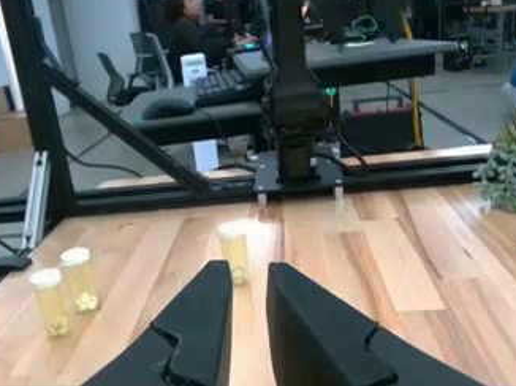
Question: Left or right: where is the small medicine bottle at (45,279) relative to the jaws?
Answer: It's left for the small medicine bottle at (45,279).

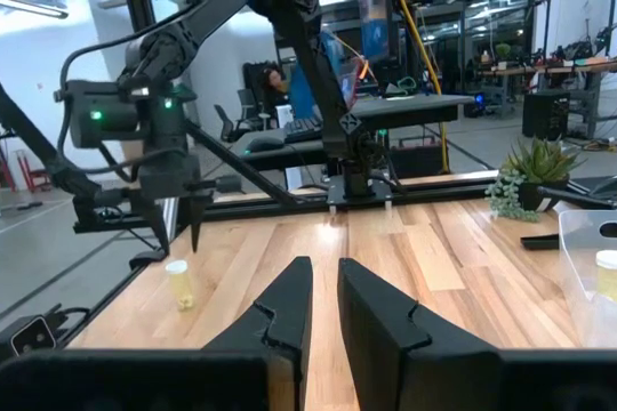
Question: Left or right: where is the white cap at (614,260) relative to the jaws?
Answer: It's right for the white cap at (614,260).

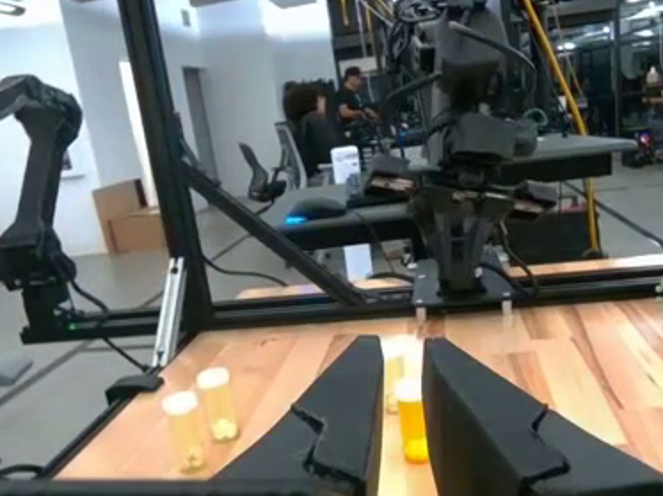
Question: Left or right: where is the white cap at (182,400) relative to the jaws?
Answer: It's left for the white cap at (182,400).

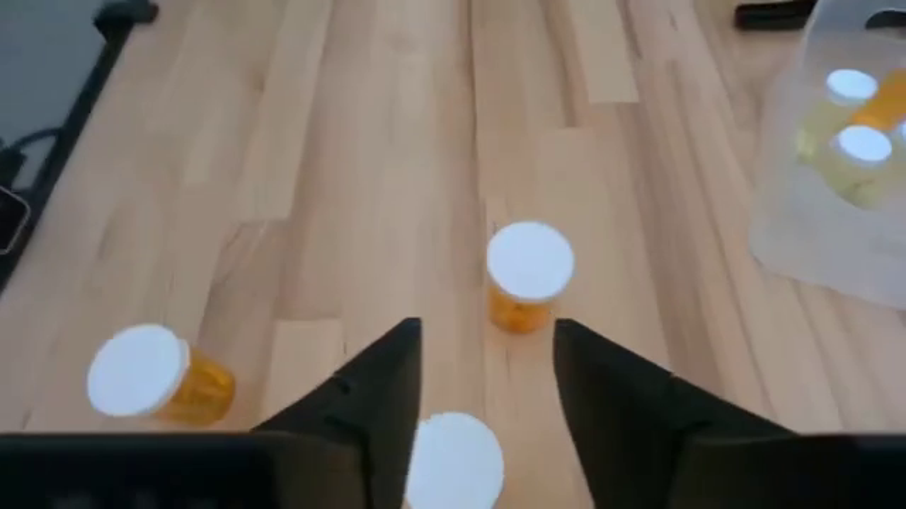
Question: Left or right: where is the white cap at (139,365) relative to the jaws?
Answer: It's left for the white cap at (139,365).

